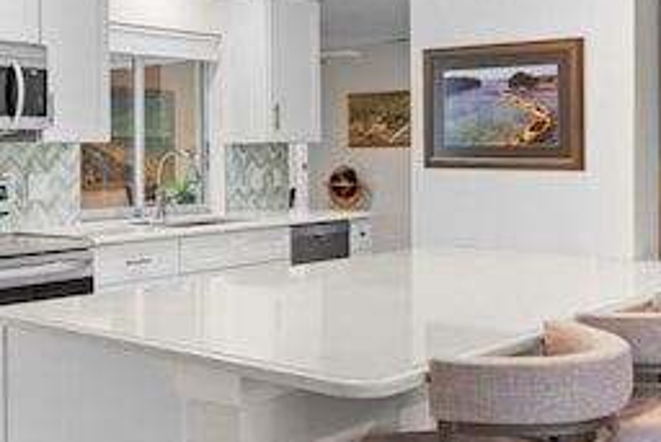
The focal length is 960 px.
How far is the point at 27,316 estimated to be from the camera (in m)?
2.10

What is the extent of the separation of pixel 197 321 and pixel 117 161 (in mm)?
3524

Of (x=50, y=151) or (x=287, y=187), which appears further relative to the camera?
(x=287, y=187)

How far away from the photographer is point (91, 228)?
15.5 ft

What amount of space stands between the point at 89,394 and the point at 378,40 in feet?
26.2

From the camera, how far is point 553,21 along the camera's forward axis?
12.3 feet

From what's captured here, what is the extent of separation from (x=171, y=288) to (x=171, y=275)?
208 cm

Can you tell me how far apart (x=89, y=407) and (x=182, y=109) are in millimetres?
3993

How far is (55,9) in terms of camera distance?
442cm

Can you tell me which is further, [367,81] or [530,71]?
[367,81]

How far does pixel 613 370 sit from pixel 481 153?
217 centimetres

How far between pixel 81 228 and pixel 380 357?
325cm

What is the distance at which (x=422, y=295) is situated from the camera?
8.27 feet

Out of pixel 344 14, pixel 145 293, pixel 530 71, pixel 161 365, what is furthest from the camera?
pixel 344 14

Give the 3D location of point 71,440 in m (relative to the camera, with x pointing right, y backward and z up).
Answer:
(-0.57, -2.08, -0.48)

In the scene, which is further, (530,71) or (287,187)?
(287,187)

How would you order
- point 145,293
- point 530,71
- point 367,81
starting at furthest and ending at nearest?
point 367,81, point 530,71, point 145,293

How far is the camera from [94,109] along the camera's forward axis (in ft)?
15.4

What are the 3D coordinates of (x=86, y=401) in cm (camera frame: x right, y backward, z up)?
(-53, -205, -39)

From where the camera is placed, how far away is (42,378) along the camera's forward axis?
7.03 feet

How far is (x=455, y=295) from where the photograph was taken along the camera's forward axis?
254cm

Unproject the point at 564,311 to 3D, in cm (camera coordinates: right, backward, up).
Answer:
(52, -236, -20)

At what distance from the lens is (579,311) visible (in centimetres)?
237
